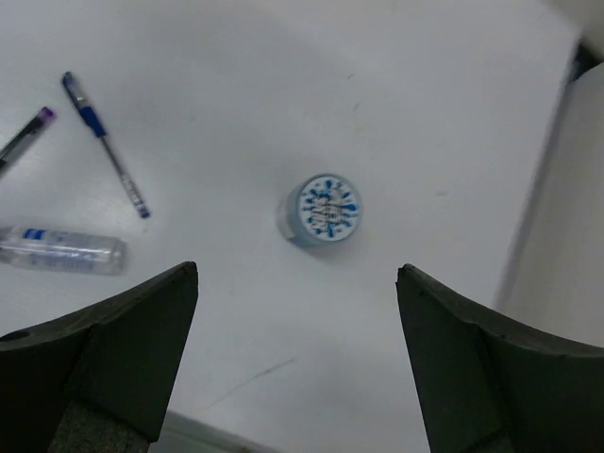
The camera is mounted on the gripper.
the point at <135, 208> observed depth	35 centimeters
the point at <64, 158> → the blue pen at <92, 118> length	4 centimeters
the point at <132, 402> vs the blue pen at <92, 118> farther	the blue pen at <92, 118>
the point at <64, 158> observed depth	33 centimeters
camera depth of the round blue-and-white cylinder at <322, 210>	33 centimeters
